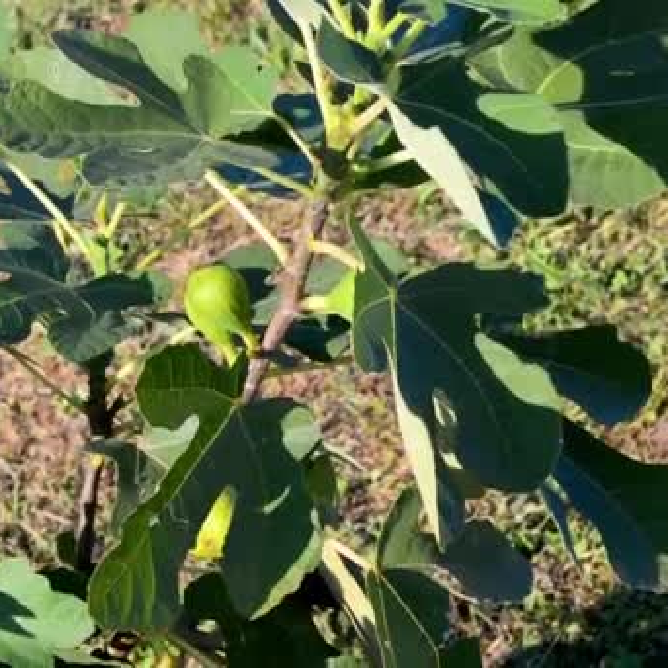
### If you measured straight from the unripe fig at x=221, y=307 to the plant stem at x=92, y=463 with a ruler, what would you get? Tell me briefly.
roughly 0.27 metres

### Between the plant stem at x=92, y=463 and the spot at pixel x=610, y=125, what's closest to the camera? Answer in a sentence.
I'd say the spot at pixel x=610, y=125.

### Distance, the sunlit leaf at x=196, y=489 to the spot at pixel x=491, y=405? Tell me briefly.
Straight line: 0.19 metres.

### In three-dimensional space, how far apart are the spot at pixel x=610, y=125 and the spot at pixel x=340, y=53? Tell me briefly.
Estimated: 0.23 metres.

